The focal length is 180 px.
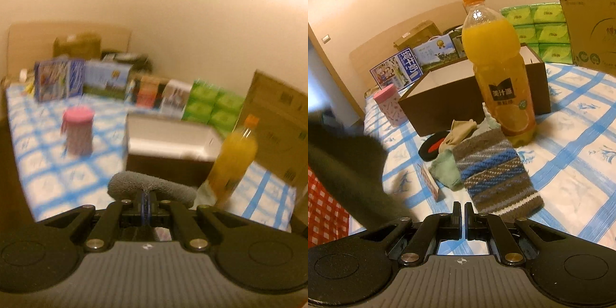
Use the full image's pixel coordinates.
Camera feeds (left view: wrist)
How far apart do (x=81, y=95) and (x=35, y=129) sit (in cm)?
45.8

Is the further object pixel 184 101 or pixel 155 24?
pixel 155 24

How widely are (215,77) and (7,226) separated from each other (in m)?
1.79

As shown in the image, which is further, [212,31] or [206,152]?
[212,31]

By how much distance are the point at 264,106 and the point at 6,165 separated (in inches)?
66.29

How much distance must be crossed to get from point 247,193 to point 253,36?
1116mm

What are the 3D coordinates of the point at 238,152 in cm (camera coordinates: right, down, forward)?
(19.1, -0.3, 36.9)

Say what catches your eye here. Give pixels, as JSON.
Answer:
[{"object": "grey fuzzy sock", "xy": [152, 187]}]

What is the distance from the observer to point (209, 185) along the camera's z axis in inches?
17.39

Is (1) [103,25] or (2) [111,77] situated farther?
(1) [103,25]

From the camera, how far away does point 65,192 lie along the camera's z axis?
40.3 centimetres

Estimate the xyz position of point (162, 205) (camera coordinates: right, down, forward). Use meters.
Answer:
(0.005, 0.032, 0.108)

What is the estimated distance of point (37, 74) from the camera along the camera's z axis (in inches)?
26.87

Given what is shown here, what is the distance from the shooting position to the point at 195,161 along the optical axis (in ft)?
1.48

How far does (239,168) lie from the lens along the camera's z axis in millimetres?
383

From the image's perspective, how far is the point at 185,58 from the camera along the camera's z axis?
1400 millimetres

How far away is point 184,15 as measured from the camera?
1221 mm

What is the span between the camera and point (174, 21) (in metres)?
1.31
